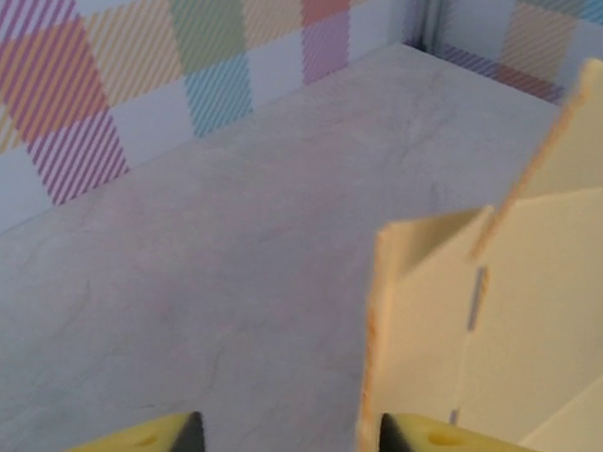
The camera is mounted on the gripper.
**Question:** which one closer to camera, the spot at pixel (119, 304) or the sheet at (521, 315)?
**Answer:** The sheet at (521, 315), by the look of it.

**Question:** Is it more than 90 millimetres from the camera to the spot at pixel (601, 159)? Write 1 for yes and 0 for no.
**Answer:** 1

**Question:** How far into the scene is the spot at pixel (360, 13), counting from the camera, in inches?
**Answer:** Roughly 26.8 inches from the viewpoint.

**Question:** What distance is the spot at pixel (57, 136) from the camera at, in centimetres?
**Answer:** Roughly 46.5 centimetres from the viewpoint.

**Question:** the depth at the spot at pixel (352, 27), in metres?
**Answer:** Looks like 0.685 metres.

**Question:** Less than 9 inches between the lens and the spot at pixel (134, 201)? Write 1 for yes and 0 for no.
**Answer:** 0

